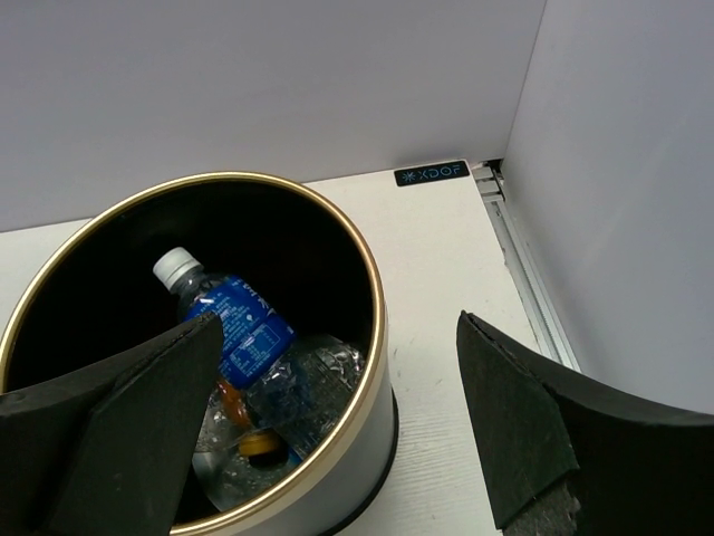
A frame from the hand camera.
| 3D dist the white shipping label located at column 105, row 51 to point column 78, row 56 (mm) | not in view |
| point column 499, row 293-to-black label located at column 431, row 174 depth gap (mm) | 109 |
| walls position in the image | column 615, row 168 |
| point column 414, row 513 camera depth (mm) | 427 |
